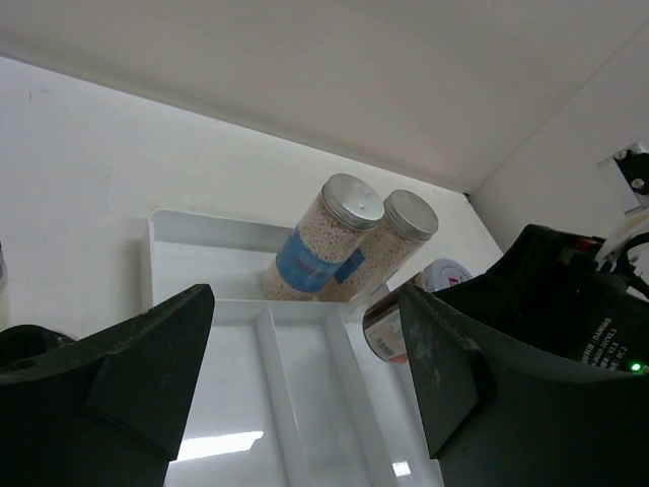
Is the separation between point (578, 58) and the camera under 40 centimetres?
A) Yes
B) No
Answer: B
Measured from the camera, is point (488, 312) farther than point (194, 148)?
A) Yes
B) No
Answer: B
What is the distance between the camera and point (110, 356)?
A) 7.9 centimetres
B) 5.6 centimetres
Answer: A
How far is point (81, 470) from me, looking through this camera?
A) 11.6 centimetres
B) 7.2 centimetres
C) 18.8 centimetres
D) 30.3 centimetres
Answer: B
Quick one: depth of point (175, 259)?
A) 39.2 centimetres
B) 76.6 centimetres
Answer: A
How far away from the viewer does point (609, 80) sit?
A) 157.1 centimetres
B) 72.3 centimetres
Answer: B
